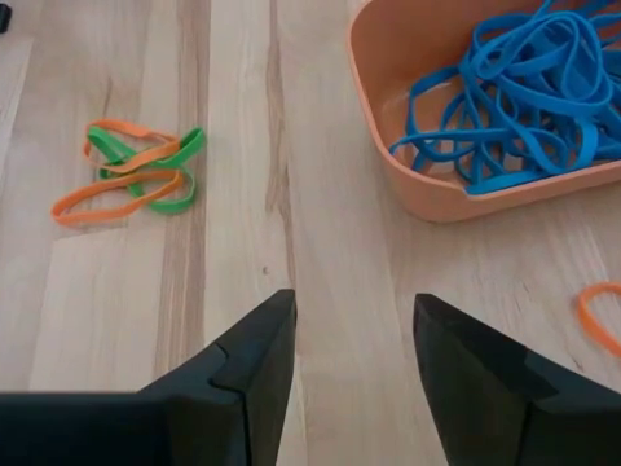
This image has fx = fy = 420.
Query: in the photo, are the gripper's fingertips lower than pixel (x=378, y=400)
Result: no
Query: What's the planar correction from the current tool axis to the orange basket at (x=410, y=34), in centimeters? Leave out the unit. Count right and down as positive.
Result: 3.4, -7.6
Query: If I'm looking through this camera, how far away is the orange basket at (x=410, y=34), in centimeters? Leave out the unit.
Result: 20.5
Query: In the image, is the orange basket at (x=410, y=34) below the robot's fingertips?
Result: no
